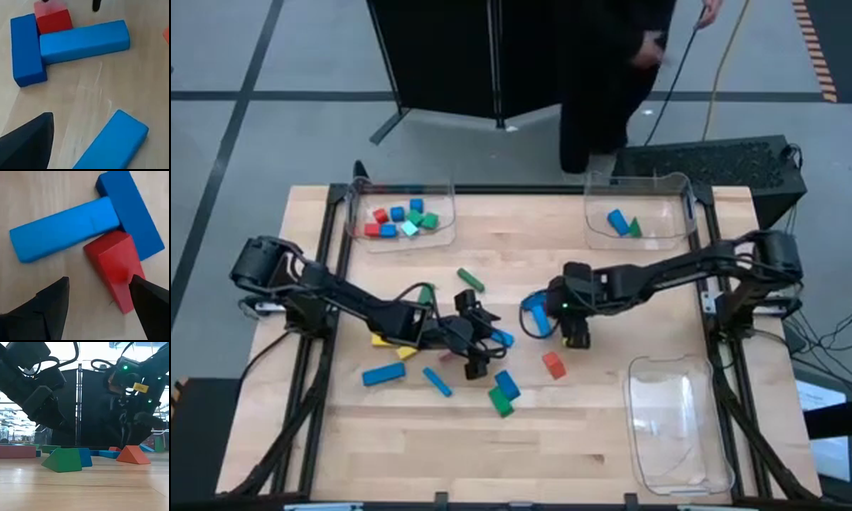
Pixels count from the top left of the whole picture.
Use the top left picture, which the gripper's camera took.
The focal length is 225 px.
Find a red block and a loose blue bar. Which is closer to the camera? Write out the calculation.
Red block: at (54, 19), depth ≈ 19.9 cm
Loose blue bar: at (97, 161), depth ≈ 13.7 cm
Comparison: 13.7 < 19.9
Closer: loose blue bar
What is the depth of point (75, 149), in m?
0.157
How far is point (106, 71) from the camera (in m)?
0.189
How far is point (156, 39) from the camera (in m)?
0.202
